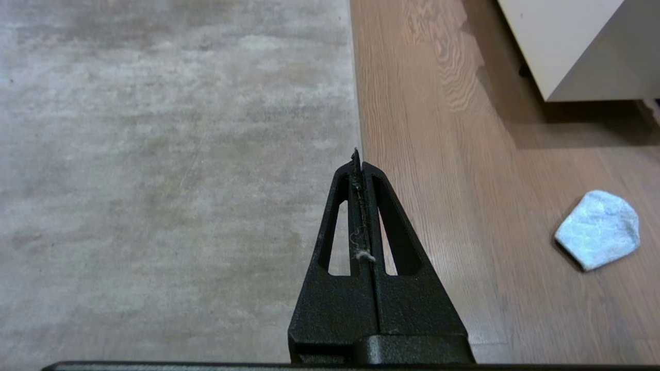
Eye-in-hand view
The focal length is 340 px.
Question: Camera distance of point (352,53)?
a. 42.6 inches
b. 120.4 inches
c. 85.2 inches
d. 60.3 inches
Answer: a

Question: Where along the depth axis is point (207,331), counting from the camera?
a. 26.9 inches
b. 47.6 inches
Answer: a

Question: How much farther away does point (455,166) sit than point (174,309)?
a. 6.5 inches
b. 4.5 inches
c. 3.1 inches
d. 2.2 inches
Answer: a

Question: how far away is point (83,195) from the camera in this shot
a. 32.7 inches
b. 19.1 inches
Answer: a

